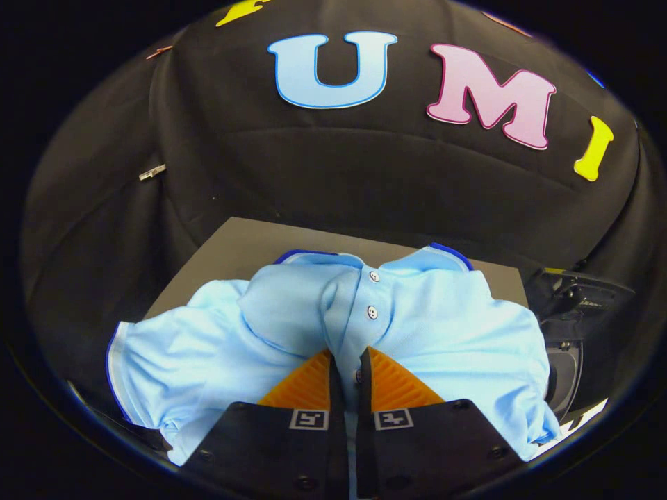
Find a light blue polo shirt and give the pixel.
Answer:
(445, 326)

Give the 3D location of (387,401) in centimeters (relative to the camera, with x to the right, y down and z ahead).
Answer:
(2.0, 7.1, 7.1)

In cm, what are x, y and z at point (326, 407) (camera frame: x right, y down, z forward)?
(-0.5, 7.1, 6.9)

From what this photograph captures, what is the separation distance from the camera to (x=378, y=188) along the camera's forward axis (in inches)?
14.72

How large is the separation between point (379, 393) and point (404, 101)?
36.1 centimetres

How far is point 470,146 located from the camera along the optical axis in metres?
0.264

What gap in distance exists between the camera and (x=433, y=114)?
0.803ft

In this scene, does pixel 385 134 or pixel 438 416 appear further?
pixel 385 134

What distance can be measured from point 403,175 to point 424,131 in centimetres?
9.4

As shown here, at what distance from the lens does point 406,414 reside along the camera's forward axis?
56 mm

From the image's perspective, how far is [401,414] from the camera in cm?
5.6

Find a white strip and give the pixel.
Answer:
(587, 416)

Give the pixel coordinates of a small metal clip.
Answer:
[152,171]

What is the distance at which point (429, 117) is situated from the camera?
9.89 inches

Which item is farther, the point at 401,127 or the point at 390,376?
the point at 401,127

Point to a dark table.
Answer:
(250, 243)

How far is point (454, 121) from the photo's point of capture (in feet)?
0.793

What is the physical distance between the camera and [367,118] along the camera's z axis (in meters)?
0.281

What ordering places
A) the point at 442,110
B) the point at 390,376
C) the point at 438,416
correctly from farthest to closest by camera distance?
the point at 442,110
the point at 390,376
the point at 438,416

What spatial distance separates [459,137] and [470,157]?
0.043m

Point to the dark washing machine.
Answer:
(574, 312)

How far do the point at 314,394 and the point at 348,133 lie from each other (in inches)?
14.26
